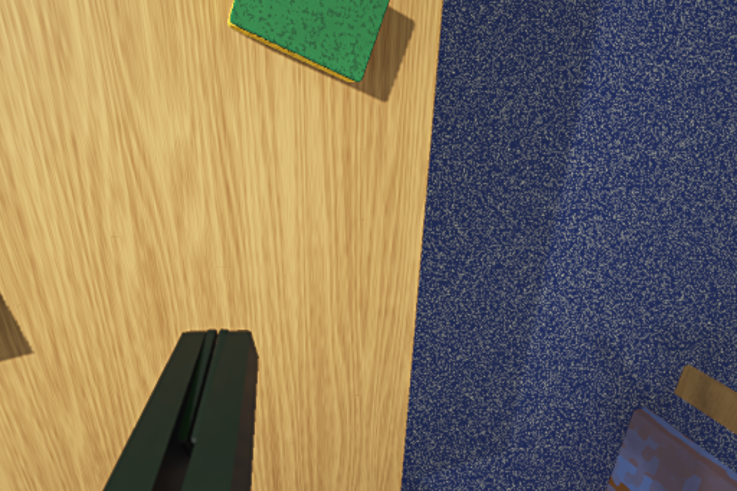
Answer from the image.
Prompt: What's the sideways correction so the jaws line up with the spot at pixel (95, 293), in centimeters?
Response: 16.6 centimeters to the left

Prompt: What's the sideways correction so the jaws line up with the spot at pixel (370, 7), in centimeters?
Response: 4.3 centimeters to the right

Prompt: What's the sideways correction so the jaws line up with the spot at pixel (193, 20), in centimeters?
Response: 7.2 centimeters to the left

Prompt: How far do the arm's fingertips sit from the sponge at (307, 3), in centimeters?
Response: 25.1 centimeters

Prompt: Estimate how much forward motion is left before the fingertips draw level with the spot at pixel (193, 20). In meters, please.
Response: 0.254 meters

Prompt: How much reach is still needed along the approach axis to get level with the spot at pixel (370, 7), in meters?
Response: 0.263 meters

